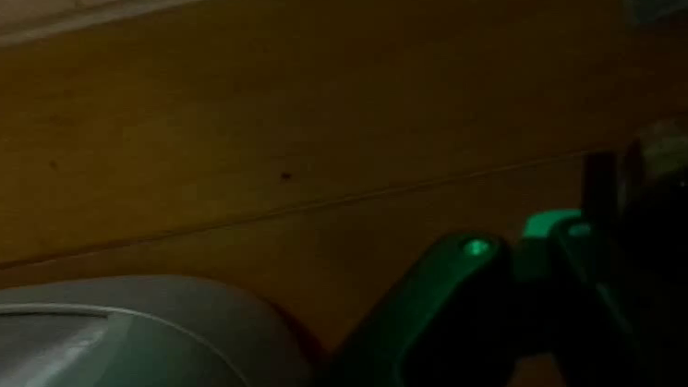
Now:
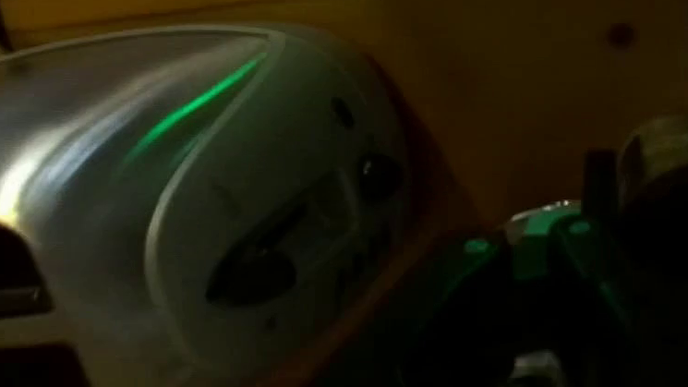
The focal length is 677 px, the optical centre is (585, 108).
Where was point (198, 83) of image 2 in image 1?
out of view
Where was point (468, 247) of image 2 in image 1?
on the gripper
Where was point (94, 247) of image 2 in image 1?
out of view
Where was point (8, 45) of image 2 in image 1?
out of view
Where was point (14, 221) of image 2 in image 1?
out of view
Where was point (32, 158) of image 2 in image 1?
out of view
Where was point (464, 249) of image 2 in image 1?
on the gripper
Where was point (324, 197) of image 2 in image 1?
out of view
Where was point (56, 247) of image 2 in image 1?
out of view
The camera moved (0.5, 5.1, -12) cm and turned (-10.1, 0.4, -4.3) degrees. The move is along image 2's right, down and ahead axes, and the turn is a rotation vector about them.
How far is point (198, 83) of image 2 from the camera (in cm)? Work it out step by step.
Same point in image 1: out of view, so can't triangulate
Depth by eye ≈ 27.8 cm
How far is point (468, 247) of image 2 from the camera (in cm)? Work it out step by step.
Same point in image 1: it moves with the camera, so can't triangulate
Depth by eye ≈ 11.6 cm
